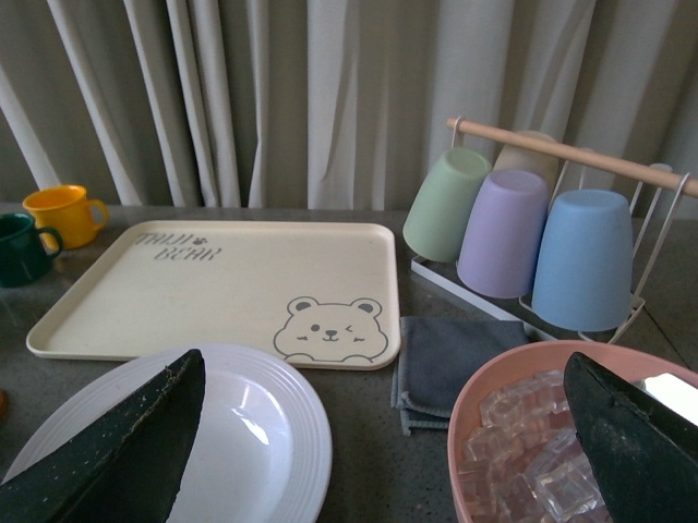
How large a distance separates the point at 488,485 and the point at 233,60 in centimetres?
57.9

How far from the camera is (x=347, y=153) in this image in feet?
2.05

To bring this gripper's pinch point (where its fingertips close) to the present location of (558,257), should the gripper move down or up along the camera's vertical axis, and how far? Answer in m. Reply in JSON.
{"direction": "up", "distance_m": 0.030}

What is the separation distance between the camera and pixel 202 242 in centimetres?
61.2

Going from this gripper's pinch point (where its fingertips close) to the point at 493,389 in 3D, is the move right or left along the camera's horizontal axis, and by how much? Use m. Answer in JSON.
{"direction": "right", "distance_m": 0.090}

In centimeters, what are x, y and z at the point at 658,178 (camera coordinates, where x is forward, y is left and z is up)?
(36.8, -26.4, 7.6)

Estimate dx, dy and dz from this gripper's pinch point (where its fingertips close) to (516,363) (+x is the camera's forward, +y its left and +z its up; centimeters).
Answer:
(19.8, -10.7, -4.4)

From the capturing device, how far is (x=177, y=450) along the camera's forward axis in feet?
0.28

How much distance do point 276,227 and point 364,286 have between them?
0.19 m

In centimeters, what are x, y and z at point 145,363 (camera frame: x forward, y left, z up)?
(37.9, 17.8, -8.5)

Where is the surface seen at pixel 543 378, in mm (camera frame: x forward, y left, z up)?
(302, -136, -78)

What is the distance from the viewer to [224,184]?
0.68m

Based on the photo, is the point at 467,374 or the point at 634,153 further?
the point at 634,153

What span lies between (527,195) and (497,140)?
5.21 inches

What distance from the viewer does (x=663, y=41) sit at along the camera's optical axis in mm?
519

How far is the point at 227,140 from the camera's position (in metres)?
0.64

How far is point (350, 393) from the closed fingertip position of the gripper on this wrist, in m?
0.30

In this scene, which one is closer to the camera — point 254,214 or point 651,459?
point 651,459

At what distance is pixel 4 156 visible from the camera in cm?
69.6

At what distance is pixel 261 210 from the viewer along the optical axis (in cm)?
69.4

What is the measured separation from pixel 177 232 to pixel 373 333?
36.0cm

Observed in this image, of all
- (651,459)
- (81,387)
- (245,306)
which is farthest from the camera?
(245,306)

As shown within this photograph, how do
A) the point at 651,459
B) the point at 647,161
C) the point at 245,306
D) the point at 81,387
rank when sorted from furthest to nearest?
the point at 647,161 → the point at 245,306 → the point at 81,387 → the point at 651,459

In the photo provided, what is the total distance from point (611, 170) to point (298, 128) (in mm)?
416

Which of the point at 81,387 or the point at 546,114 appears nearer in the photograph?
the point at 81,387

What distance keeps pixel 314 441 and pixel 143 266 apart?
37.5 centimetres

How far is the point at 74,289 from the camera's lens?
0.51 metres
